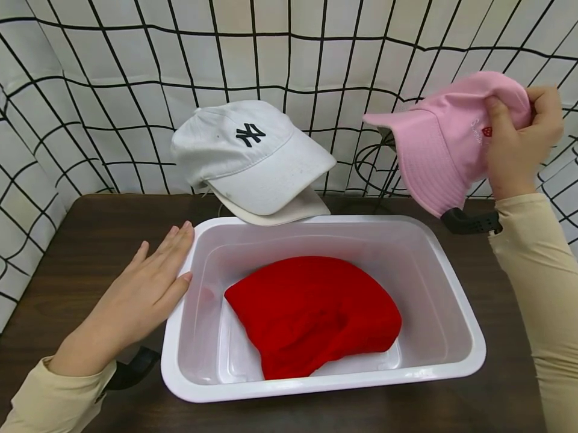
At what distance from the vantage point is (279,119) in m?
0.43

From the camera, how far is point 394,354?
1.513 feet

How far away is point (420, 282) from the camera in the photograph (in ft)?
1.37

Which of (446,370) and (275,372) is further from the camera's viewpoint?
(275,372)

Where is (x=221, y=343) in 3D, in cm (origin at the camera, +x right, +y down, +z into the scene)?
(-10.2, 21.5, 45.7)

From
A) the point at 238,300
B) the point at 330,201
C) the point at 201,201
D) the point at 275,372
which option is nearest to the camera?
the point at 275,372

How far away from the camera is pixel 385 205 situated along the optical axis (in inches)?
22.97

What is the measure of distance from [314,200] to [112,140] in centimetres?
39.2

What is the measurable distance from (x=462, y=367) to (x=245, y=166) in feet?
1.17

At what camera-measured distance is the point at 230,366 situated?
1.420ft

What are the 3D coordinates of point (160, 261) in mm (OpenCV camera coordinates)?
(-141, 55, 332)

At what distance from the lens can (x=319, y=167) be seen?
1.255 feet

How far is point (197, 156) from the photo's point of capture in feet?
1.35

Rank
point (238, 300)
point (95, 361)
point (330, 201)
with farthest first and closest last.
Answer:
1. point (330, 201)
2. point (238, 300)
3. point (95, 361)

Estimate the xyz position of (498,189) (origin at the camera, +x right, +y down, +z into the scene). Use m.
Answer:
(0.234, -0.033, 0.315)

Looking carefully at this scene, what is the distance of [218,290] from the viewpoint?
47.6cm

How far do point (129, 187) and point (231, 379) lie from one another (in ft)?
1.53

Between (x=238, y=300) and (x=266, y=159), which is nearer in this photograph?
(x=266, y=159)

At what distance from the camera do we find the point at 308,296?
450 mm

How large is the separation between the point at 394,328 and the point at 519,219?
0.766ft

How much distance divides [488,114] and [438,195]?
0.370ft

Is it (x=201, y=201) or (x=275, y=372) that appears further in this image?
(x=201, y=201)

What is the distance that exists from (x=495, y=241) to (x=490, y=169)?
9.0 centimetres
